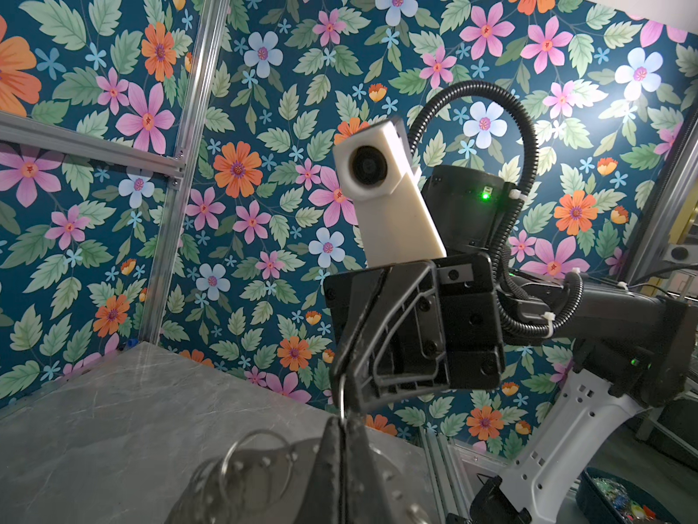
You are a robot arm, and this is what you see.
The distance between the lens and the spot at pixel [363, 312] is 0.14 m.
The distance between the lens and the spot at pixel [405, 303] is 0.14 m.
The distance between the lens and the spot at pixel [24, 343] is 0.46 m.
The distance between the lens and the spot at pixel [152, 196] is 0.65 m.
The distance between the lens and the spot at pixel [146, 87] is 0.55 m.
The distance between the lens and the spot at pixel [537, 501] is 0.37 m.
